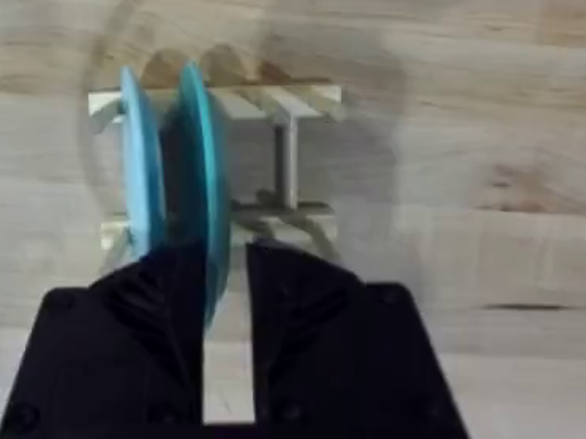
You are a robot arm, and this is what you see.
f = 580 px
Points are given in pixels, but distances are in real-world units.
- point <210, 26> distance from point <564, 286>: 253 millimetres
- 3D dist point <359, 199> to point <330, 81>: 67 millimetres
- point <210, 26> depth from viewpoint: 287 millimetres
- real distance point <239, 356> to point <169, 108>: 155 millimetres
